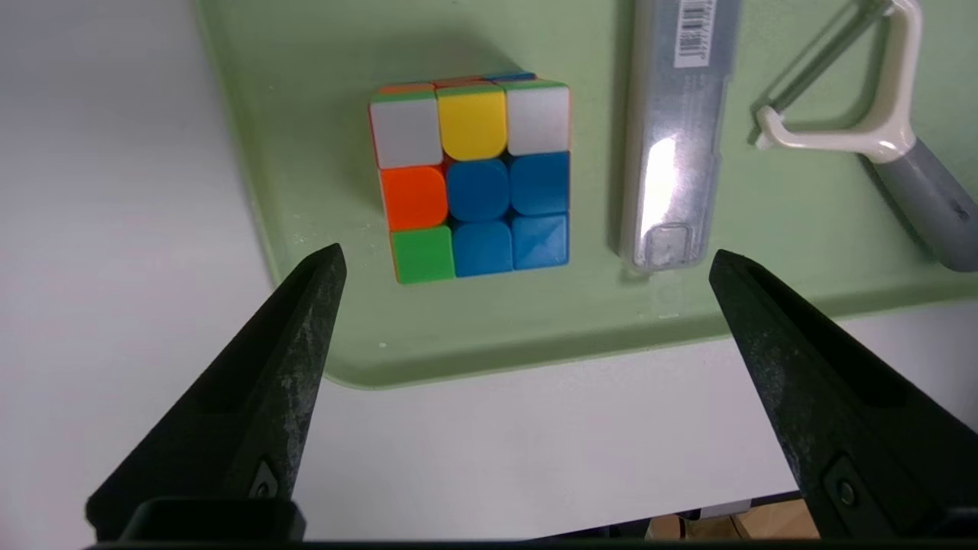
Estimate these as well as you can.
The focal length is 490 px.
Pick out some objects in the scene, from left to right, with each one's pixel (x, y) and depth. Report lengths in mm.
green tray: [297, 78]; 173 mm
rubik's cube: [474, 171]; 141 mm

